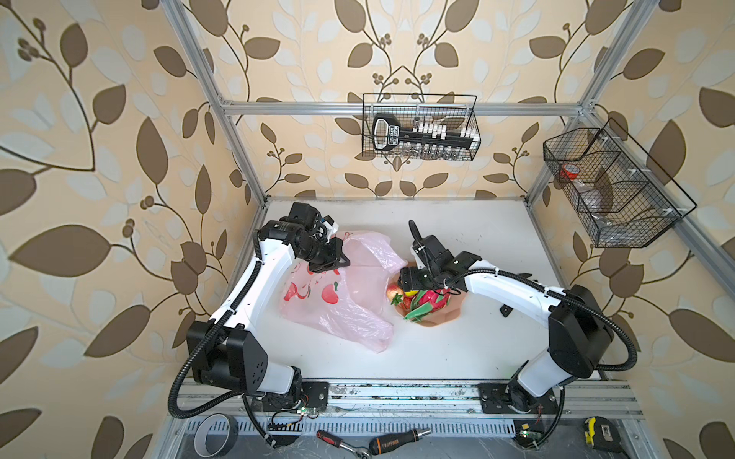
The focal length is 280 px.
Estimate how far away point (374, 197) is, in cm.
126.5
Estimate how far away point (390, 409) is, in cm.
74.8
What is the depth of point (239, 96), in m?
0.924
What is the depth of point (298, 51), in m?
0.819
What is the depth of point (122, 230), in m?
0.604
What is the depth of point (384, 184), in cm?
120.8
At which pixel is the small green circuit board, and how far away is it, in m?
(526, 429), 0.722 m
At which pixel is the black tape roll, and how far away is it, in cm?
(201, 431), 67.7 cm
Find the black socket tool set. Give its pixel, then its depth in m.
(422, 139), 0.857 m
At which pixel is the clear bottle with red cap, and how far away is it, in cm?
(595, 199), 80.2 cm
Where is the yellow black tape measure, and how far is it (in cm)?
(600, 432), 68.1 cm
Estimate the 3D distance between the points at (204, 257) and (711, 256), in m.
1.255
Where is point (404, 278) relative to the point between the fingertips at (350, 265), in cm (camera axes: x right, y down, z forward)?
15.2, 3.6, -0.1
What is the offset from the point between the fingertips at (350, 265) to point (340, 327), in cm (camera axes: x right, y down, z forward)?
-2.2, 16.4, -2.9
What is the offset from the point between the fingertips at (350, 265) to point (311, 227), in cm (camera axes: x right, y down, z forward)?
-8.0, -10.5, -11.7
